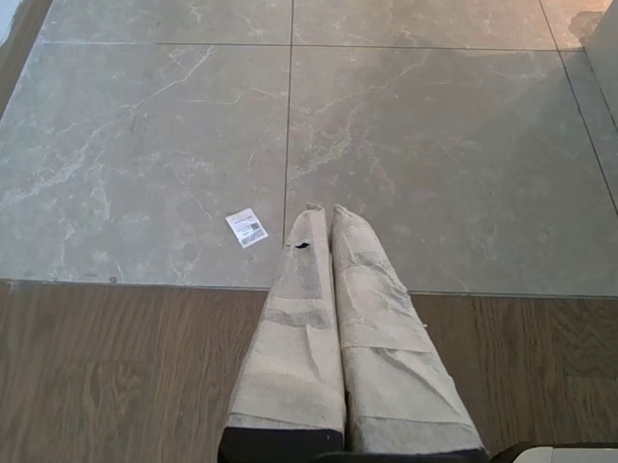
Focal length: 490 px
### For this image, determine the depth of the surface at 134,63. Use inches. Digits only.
42.9

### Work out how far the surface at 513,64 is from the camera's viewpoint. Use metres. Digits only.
1.133

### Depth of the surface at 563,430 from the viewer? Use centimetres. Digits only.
72.0

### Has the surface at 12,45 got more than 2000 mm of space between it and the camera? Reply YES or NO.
NO

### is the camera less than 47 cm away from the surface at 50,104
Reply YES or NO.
NO

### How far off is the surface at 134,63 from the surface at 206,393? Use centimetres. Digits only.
77.0

